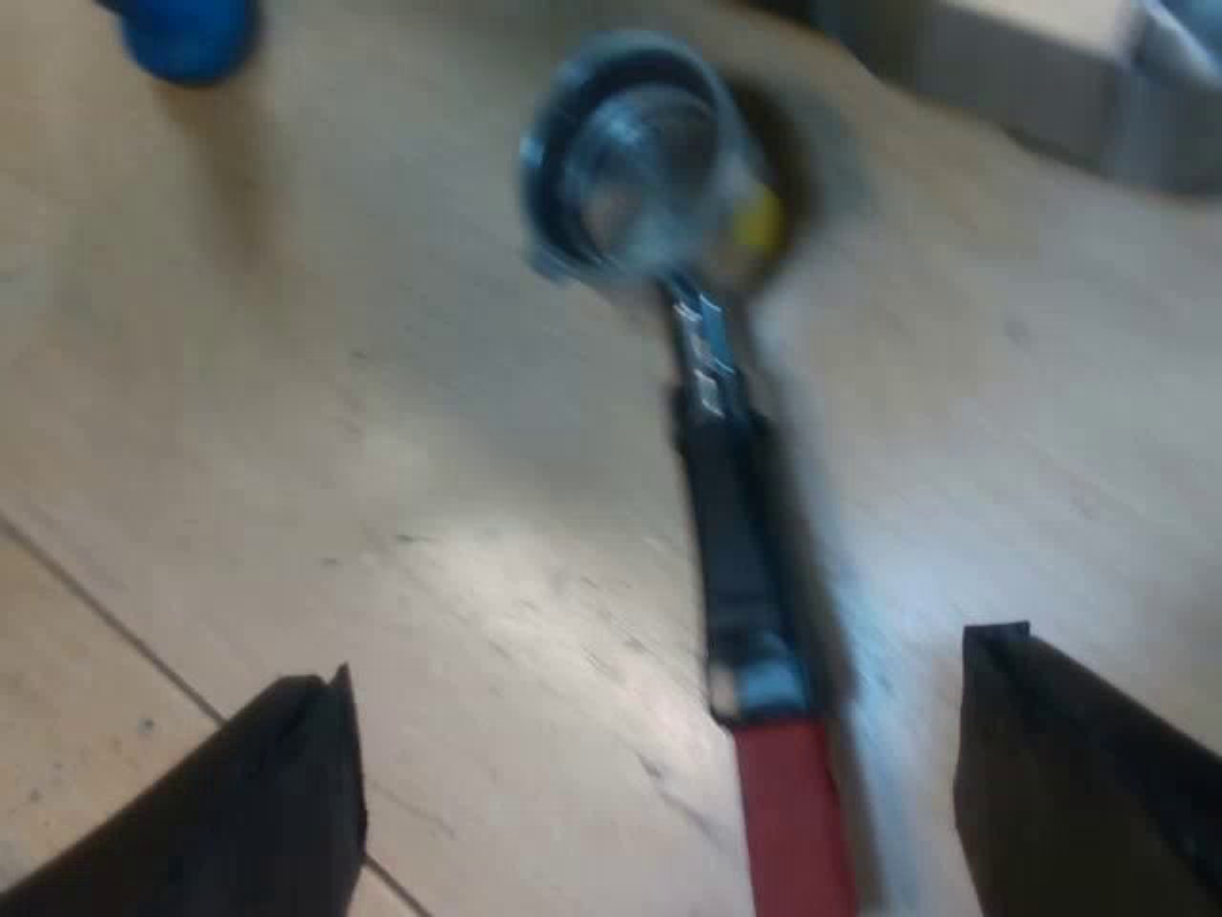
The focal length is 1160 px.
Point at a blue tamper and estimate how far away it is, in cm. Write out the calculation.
Position in the image: (188, 33)
Opposite edges: (125, 43), (254, 43)
Size in pixels = 254 - 125 = 129 px
Actual size ≈ 4.0 cm
Distance = focal length · actual size / size in pixels = 1160 · 4.0 / 129 = 36.0 cm
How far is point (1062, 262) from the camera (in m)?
0.277
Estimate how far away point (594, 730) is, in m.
0.311
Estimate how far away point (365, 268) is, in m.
0.355
